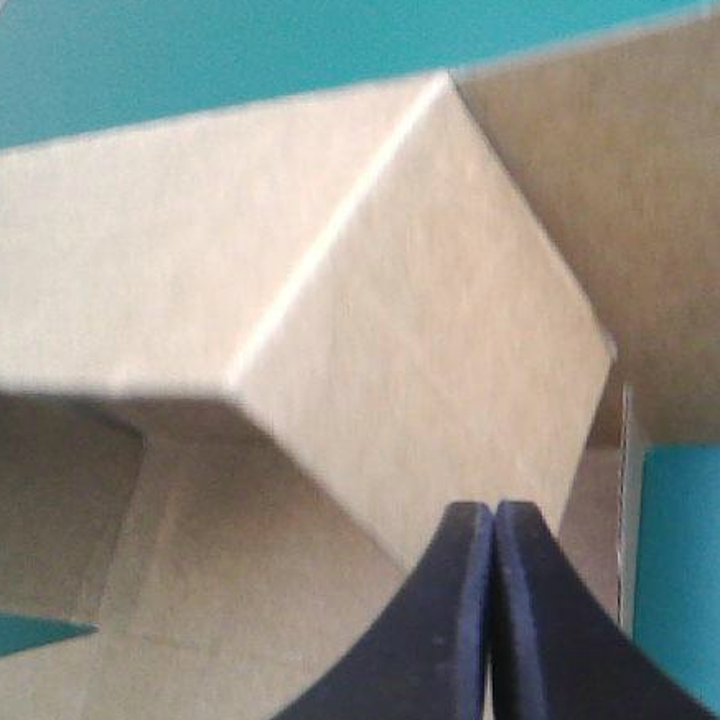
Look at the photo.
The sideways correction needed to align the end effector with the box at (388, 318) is 24 mm to the left.
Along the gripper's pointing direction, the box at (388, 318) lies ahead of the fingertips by 75 mm.
